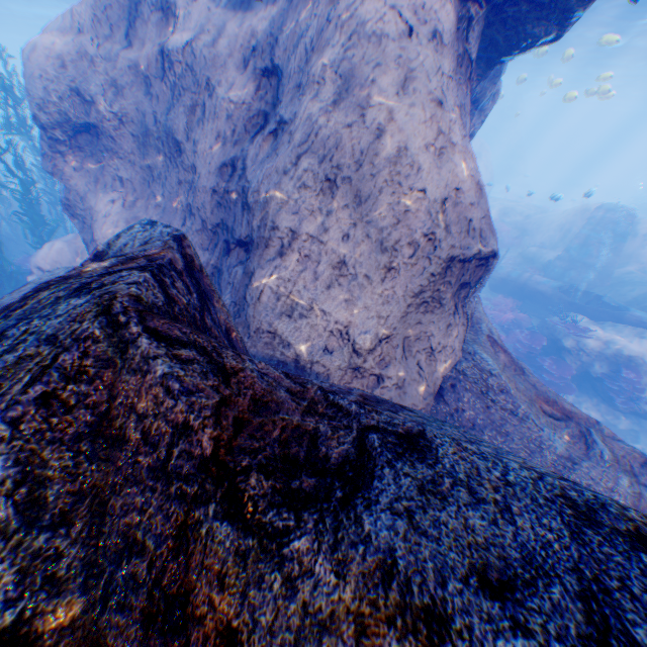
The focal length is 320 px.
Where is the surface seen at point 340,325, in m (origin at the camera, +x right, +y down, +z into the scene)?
(0.23, 0.02, 4.46)

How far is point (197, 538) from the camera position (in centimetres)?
124

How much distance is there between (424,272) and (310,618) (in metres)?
4.19

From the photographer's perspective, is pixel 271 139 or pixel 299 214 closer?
pixel 299 214

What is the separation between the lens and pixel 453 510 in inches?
53.9

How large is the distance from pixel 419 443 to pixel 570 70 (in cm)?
4836

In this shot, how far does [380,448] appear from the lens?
1691mm

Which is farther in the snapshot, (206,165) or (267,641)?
(206,165)

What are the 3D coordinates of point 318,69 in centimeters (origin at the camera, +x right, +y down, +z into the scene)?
(-6, -349, 444)

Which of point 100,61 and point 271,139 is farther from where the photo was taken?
point 100,61

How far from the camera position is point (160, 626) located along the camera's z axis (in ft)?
3.93

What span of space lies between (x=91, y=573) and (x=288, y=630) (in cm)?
83

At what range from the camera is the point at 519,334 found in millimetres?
13242

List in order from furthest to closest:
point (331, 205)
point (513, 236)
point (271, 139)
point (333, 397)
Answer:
point (513, 236) → point (271, 139) → point (331, 205) → point (333, 397)

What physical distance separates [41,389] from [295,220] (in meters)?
3.67

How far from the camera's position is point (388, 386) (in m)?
4.76

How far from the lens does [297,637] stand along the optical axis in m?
1.03

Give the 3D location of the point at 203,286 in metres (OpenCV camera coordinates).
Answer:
(-1.10, -0.34, 2.97)

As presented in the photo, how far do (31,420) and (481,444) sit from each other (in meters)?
2.22

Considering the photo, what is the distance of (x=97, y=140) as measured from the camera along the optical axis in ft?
23.7

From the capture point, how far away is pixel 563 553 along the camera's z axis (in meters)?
1.24

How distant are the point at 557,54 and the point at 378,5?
35605 millimetres

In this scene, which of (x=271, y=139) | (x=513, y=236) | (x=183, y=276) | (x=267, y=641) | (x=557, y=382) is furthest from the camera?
(x=513, y=236)
